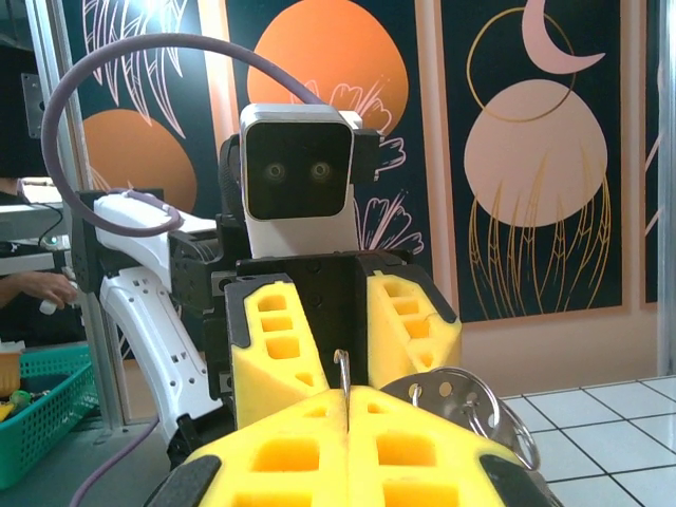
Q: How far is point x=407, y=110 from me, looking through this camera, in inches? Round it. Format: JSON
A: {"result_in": 27}
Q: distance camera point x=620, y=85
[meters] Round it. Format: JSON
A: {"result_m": 0.71}
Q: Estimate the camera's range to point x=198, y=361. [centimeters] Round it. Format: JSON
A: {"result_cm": 44}
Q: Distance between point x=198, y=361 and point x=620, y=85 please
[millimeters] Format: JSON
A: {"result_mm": 795}
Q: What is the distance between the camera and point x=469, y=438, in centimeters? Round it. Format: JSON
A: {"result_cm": 7}
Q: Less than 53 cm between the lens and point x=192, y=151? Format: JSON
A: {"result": false}
